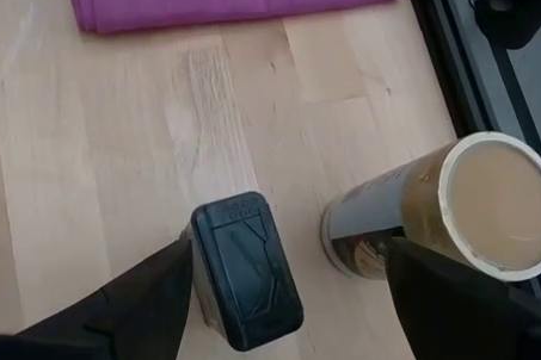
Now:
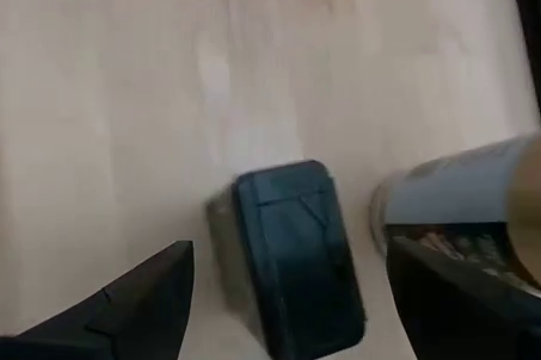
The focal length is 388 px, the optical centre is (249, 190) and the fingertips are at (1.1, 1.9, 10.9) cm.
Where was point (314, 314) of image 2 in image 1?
[261, 308]
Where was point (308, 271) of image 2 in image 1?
[254, 275]
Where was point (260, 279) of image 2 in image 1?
[219, 286]
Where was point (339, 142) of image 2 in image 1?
[292, 176]
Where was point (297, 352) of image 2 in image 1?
[249, 339]
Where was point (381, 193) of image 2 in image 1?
[327, 215]
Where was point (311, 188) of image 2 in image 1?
[251, 213]
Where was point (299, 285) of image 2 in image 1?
[248, 287]
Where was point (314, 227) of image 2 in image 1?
[257, 241]
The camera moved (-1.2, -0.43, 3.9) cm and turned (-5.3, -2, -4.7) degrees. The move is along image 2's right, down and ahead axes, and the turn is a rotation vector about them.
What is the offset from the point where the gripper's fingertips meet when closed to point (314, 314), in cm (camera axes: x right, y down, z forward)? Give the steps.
In image 1: (261, 308)
Lens distortion: small
Without the rotation = (261, 308) rotated by (5.3, 2, 4.7) degrees = (266, 271)
Shift in x = 266 - 314 = -48 px
Pixels from centre = 266 - 249 = 17 px
Depth = (focal length * move right - pixels from centre * move ahead) / shift = (388 * (-1.2) - 17 * 3.9) / (-48) = (-465.6 - 66.3) / (-48) = -531.9 / (-48) = 11.1 cm
Right of the camera = (x - centre x) * depth / focal length = (314 - 249) * 11.1 / 388 = 1.9 cm
Down from the camera = (y - centre y) * depth / focal length = (314 - 190) * 11.1 / 388 = 3.5 cm
From the fingertips = (right, down, depth) - fingertips = (1.9, 3.5, 11.1) - (1.1, 1.9, 10.9) = (0.8, 1.6, 0.2) cm
Is that point where the fingertips would close? maybe
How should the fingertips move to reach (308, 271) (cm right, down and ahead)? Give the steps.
In image 1: (254, 275)
Lens distortion: small
Without the rotation = (254, 275) rotated by (5.3, 2, 4.7) degrees = (262, 239)
Shift in x = 262 - 308 = -46 px
Pixels from centre = 262 - 249 = 13 px
Depth = (focal length * move right - pixels from centre * move ahead) / shift = (388 * (-1.2) - 13 * 3.9) / (-46) = (-465.6 - 50.7) / (-46) = -516.3 / (-46) = 11.2 cm
Right of the camera = (x - centre x) * depth / focal length = (308 - 249) * 11.2 / 388 = 1.7 cm
Down from the camera = (y - centre y) * depth / focal length = (271 - 190) * 11.2 / 388 = 2.3 cm
From the fingertips = (right, down, depth) - fingertips = (1.7, 2.3, 11.2) - (1.1, 1.9, 10.9) = (0.6, 0.4, 0.3) cm
Is that point where the fingertips would close? yes
